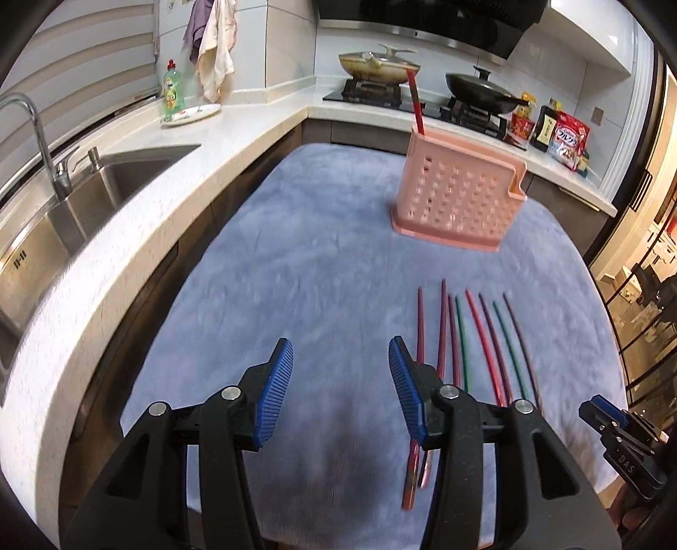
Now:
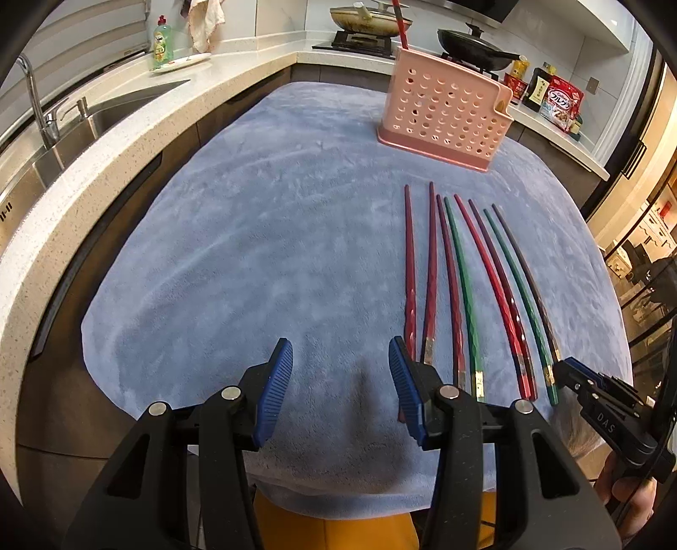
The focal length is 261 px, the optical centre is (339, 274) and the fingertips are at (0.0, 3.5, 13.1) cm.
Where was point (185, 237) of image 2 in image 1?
[212, 351]
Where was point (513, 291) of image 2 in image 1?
[512, 388]
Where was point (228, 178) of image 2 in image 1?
[248, 283]
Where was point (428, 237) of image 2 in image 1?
[438, 346]
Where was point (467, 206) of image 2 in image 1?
[477, 301]
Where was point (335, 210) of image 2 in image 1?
[352, 325]
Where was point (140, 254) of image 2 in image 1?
[170, 365]
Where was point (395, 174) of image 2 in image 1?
[409, 274]
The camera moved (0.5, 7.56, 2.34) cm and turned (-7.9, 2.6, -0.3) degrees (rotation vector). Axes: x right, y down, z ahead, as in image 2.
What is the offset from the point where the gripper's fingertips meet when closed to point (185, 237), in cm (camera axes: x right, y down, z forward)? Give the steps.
In image 1: (212, 351)
Lens distortion: too large to triangulate
Depth by eye ≈ 20.1 cm
Right of the camera ≈ -13.7 cm
Down from the camera ≈ -3.3 cm
From the fingertips = (right, down, depth) - fingertips = (-13.7, -3.3, 20.1) - (0.0, 3.5, 13.1) = (-13.7, -6.8, 7.0) cm
If I closed now, would that point be between the fingertips? no
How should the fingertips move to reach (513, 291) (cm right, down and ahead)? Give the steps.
In image 1: (512, 388)
Lens distortion: too large to triangulate
Depth by eye ≈ 22.1 cm
Right of the camera ≈ 17.5 cm
Down from the camera ≈ 1.7 cm
From the fingertips = (right, down, depth) - fingertips = (17.5, 1.7, 22.1) - (0.0, 3.5, 13.1) = (17.5, -1.8, 9.0) cm
If I closed now, would that point be between the fingertips? no
